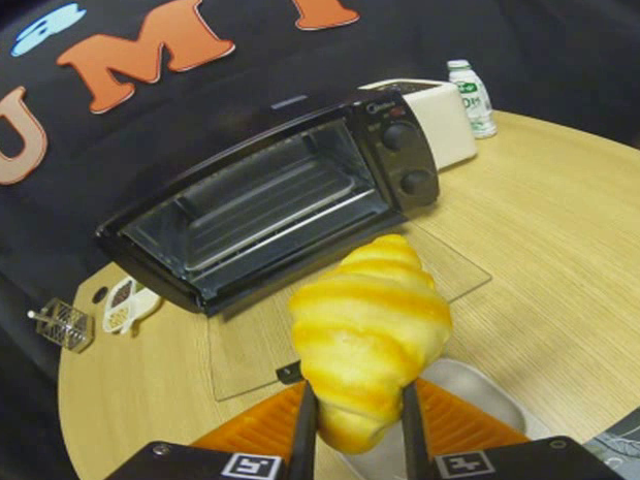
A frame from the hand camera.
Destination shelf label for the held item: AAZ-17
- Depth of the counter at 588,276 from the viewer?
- That's 24.4cm.
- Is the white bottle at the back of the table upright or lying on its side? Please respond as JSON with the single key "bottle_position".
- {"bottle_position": "upright"}
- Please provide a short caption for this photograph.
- Robot gripper at work in a tabletop kitchen scene
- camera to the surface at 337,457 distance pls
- Approximately 21.5cm.
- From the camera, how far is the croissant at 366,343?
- 12.1cm, roughly.
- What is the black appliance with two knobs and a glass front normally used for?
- Toasting or baking food
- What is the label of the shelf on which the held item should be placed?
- AAZ-17
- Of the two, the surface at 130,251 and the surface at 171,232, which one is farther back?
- Looks like the surface at 171,232.
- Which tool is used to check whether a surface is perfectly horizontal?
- A spirit level
